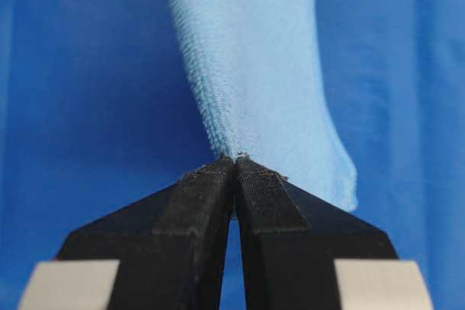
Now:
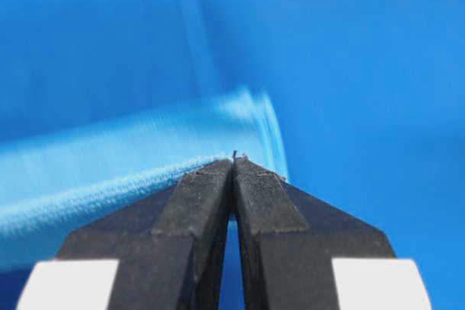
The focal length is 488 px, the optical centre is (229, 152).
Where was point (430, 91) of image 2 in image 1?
out of view
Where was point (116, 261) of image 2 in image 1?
on the gripper
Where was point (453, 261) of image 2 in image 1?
out of view
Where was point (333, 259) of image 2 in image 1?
on the gripper
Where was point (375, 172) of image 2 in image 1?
out of view
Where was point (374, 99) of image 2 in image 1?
out of view
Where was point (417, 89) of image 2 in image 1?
out of view
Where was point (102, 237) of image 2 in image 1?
on the gripper
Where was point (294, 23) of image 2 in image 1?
out of view
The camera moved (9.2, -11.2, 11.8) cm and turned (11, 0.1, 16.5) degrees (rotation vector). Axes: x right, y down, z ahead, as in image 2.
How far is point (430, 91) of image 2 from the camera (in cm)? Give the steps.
Same point in image 1: out of view, so can't triangulate
Depth: about 22.8 cm
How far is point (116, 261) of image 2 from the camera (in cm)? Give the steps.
Same point in image 1: it moves with the camera, so can't triangulate
Depth: about 7.3 cm
